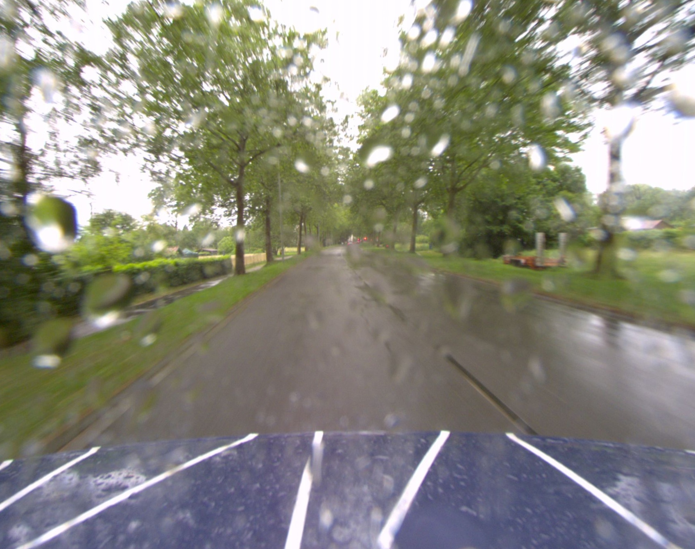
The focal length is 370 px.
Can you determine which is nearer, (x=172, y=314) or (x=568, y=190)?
(x=172, y=314)

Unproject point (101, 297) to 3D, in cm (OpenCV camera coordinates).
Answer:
(-1234, 111, 1774)

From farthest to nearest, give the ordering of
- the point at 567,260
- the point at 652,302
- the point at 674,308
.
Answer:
the point at 567,260
the point at 652,302
the point at 674,308

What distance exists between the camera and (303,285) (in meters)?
14.4

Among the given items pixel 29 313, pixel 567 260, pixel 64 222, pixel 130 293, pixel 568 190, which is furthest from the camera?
pixel 568 190

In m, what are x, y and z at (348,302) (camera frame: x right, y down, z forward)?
(-0.05, 0.74, 10.22)

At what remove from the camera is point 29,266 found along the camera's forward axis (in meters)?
12.2

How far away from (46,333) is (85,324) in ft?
5.90

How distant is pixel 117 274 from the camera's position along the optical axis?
19.1 meters

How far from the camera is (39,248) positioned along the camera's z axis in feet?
39.8

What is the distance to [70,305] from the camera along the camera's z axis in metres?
15.5

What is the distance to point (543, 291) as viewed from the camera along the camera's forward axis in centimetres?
1015

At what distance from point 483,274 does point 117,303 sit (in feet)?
58.3

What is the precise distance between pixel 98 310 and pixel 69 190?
6840 millimetres

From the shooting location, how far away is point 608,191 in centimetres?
1202

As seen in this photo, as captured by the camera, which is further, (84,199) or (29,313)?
(84,199)

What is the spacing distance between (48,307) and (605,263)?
2040cm

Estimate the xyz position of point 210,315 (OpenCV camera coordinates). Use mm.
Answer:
(-3229, 942, 8470)

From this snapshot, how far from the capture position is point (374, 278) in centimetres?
1631

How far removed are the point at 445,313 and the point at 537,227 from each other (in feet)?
108

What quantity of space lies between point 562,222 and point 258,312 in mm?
35637

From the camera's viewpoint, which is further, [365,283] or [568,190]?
[568,190]

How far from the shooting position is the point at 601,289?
988 cm
